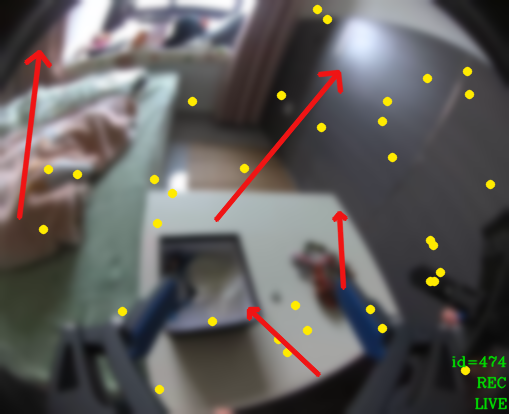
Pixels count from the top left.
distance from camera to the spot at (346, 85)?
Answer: about 75.1 centimeters
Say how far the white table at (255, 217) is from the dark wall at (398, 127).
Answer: about 68.9 centimeters
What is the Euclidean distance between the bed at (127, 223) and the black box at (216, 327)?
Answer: about 22.4 centimeters
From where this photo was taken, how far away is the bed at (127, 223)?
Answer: about 27.3 centimeters
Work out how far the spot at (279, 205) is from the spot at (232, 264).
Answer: about 18.8 centimeters
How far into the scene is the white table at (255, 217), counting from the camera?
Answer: about 36.3 centimeters
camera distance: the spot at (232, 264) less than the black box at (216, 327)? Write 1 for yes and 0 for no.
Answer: 0
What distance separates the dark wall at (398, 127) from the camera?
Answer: about 55.2 centimeters
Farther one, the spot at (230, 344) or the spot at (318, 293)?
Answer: the spot at (318, 293)
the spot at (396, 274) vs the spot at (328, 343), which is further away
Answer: the spot at (396, 274)
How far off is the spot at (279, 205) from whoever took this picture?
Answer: about 40.3 centimeters
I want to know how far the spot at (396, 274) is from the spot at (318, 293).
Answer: about 56.3 centimeters
